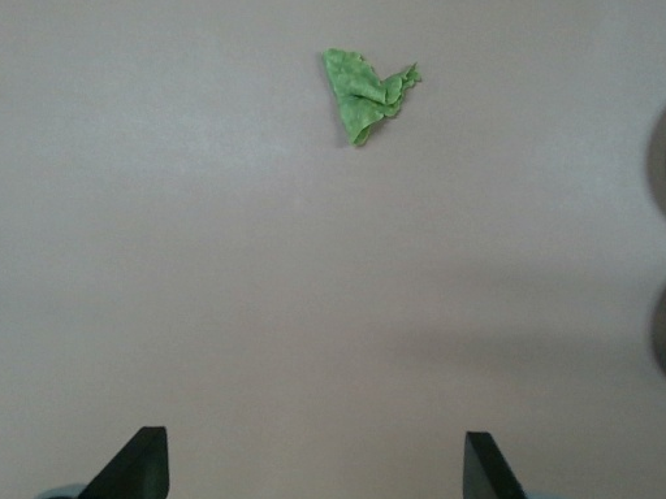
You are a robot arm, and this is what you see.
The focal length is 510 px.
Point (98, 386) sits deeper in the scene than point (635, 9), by 9 centimeters.
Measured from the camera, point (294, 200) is 62 centimeters away.
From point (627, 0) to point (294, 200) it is 45 centimeters.
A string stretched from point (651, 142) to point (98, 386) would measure 76 centimeters.
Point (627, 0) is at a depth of 58 centimeters.
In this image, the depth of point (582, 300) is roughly 62 centimeters.
